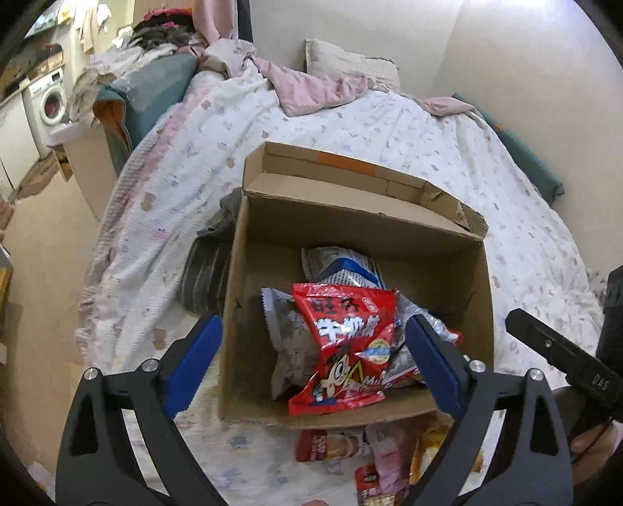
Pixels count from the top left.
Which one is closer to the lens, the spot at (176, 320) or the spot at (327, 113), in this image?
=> the spot at (176, 320)
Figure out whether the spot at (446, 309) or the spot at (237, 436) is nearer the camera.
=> the spot at (237, 436)
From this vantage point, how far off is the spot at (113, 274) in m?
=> about 0.233 m
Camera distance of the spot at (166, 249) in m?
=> about 0.288 m
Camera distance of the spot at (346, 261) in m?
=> about 0.238 m
